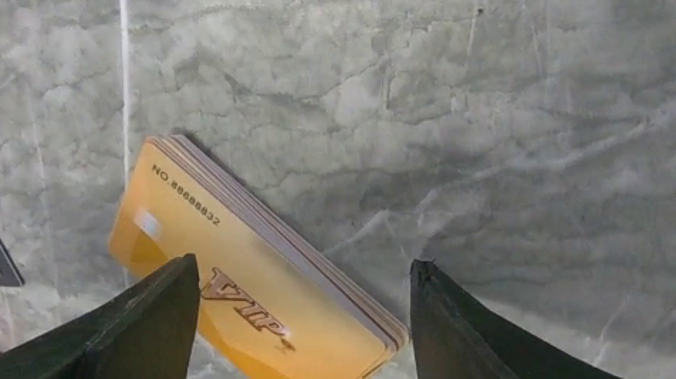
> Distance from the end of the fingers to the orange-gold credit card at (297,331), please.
Approximately 3.1 centimeters
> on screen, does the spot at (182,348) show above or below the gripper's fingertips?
Below
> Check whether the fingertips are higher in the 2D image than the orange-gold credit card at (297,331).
Yes
